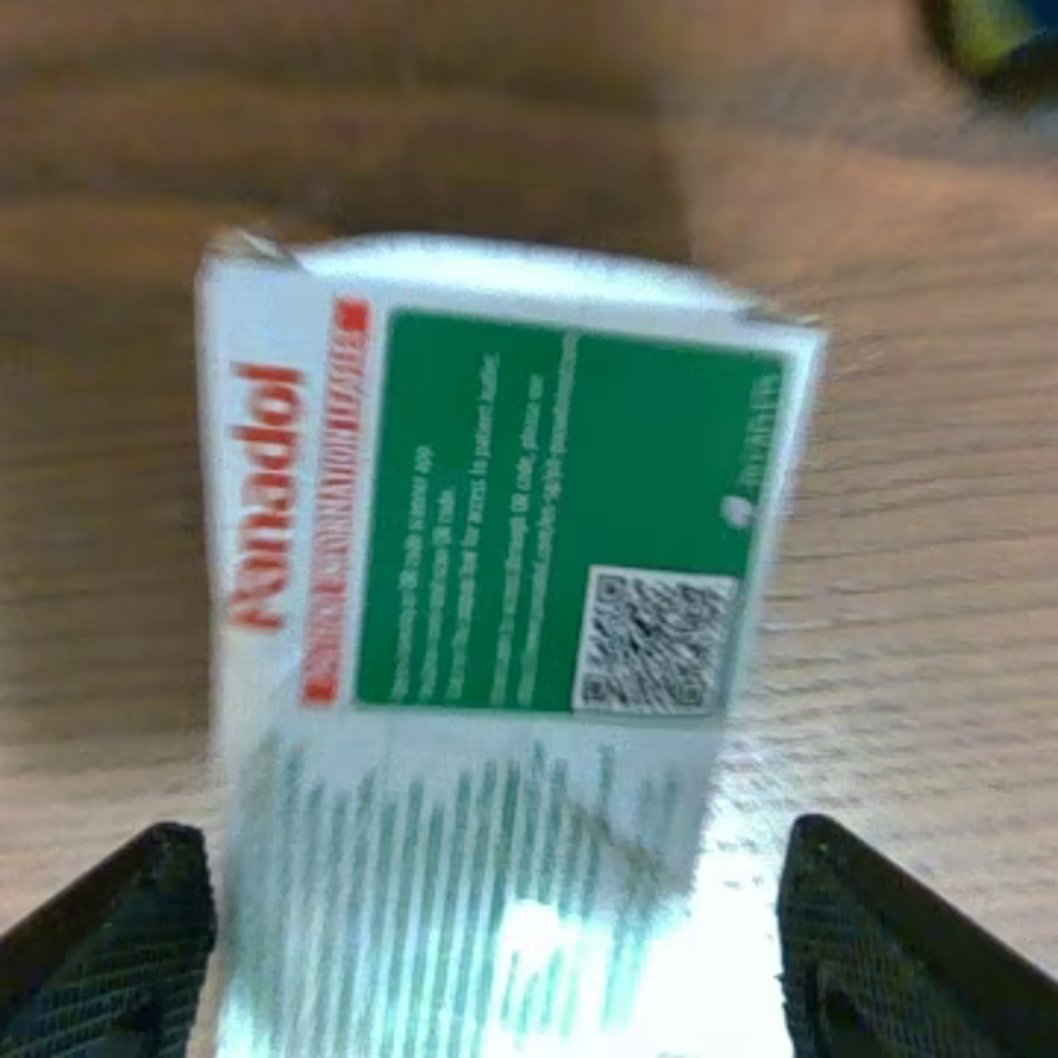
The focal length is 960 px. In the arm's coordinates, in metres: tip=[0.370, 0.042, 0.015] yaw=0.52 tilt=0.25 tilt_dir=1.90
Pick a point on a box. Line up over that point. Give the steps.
Box: at (506, 412)
Spot straight below the gripper: (468, 871)
Error right in the image: about 0.002 m
Error up in the image: about 0.047 m
Image right, in the arm's axes = (cos(yaw), sin(yaw)) = (cos(0.52), sin(0.52)) = (0.868, 0.497)
Image up, in the arm's axes = (-sin(yaw), cos(yaw)) = (-0.497, 0.868)
Move = error right * image right + error up * image up = 0.002 * (0.868, 0.497) + 0.047 * (-0.497, 0.868) = (-0.022, 0.042) m
Target = tip + move = (0.370, 0.042) + (-0.022, 0.042) = (0.348, 0.084) m
Length of the move = sqrt((-0.022)^2 + 0.042^2) = 0.047 m
Lined up before moving (within 0.02 m)? 0.047 >= 0.02, so no
